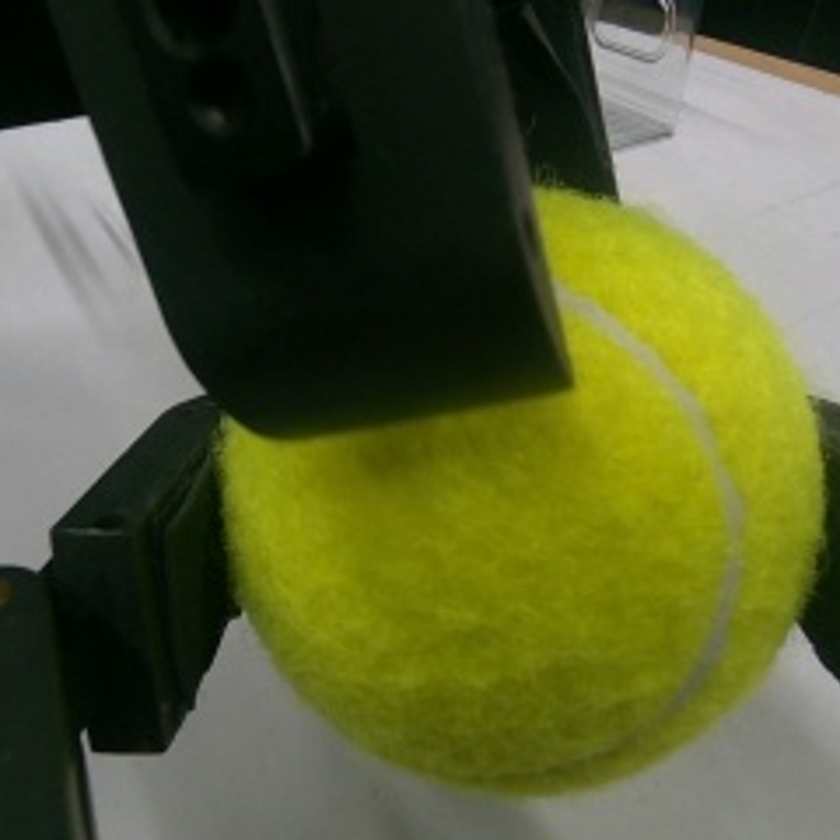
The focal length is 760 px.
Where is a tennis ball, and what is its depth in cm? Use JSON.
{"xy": [523, 568], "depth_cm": 4.8}
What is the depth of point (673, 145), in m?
0.364
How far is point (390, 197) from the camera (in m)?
0.039
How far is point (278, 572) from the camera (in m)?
0.055
